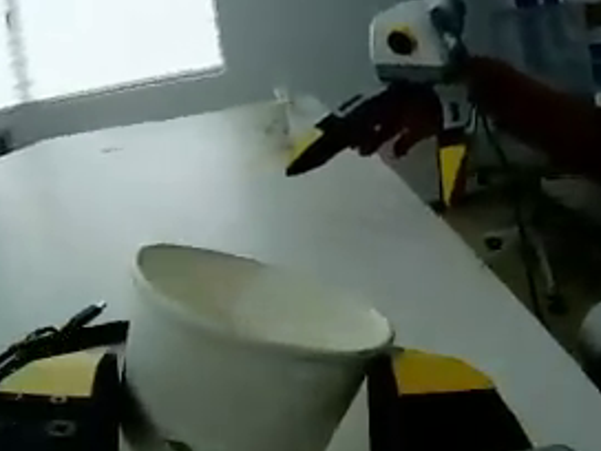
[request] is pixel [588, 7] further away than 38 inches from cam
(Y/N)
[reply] Y
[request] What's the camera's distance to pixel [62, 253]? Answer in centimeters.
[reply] 45.0
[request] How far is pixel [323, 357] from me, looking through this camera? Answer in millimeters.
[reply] 99
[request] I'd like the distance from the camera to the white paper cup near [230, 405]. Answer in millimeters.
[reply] 97
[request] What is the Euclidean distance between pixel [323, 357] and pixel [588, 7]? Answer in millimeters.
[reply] 1983
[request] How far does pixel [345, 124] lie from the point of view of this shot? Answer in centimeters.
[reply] 43.0
